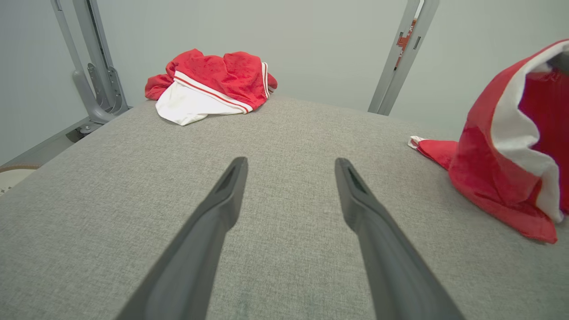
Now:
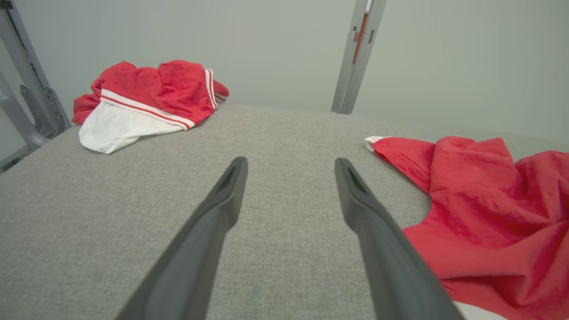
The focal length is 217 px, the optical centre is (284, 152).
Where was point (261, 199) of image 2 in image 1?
[314, 176]
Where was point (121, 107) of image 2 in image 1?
[191, 88]
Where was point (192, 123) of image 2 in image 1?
[250, 108]
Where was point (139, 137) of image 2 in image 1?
[207, 114]
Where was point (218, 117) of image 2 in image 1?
[270, 105]
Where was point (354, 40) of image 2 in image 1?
[400, 45]
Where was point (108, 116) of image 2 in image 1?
[180, 94]
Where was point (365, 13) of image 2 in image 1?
[413, 20]
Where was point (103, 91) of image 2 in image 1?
[176, 73]
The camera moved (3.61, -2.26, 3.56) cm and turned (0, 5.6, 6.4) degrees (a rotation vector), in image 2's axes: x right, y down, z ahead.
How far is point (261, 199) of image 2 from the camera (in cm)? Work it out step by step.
Match in image 1: (314, 176)
Lens distortion: small
Corrected for the turn = (314, 176) rotated by (0, -5.6, -6.4) degrees = (295, 173)
Disparity in x = 295 - 261 = 34 px
Pixels from centre = 295 - 284 = 11 px
Depth = (focal length * move right - pixels from centre * move ahead) / disparity = (217 * 3.61 - 11 * 3.56) / 34 = (783.37 - 39.16) / 34 = 744.21 / 34 = 21.9 cm
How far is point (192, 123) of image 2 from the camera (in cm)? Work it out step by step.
Match in image 1: (250, 108)
Lens distortion: small
Corrected for the turn = (250, 108) rotated by (0, -5.6, -6.4) degrees = (223, 112)
Disparity in x = 223 - 192 = 31 px
Pixels from centre = 223 - 284 = -61 px
Depth = (focal length * move right - pixels from centre * move ahead) / disparity = (217 * 3.61 - (-61) * 3.56) / 31 = (783.37 - (-217.16)) / 31 = 1000.53 / 31 = 32.3 cm
